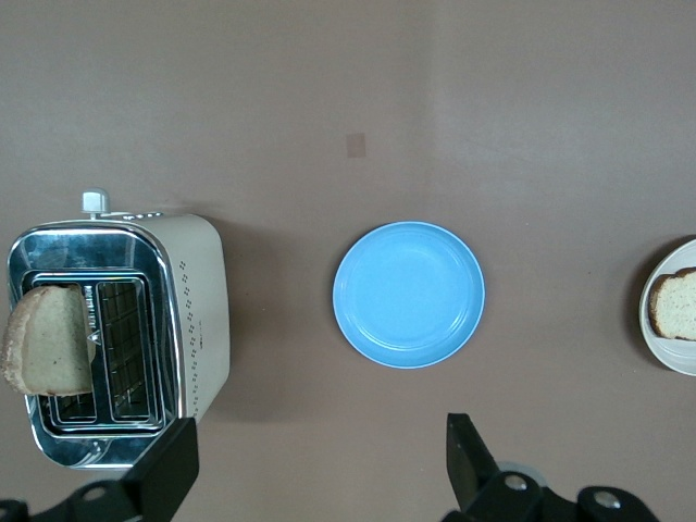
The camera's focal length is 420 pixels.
If the robot grabbed at the view's centre and missed the toaster, which way should the next attempt move, left or right?
A) left
B) right
A) left
Would shifting the gripper to the left, as the camera sees it, shrink its sideways misalignment with the toaster?
A) no
B) yes
B) yes
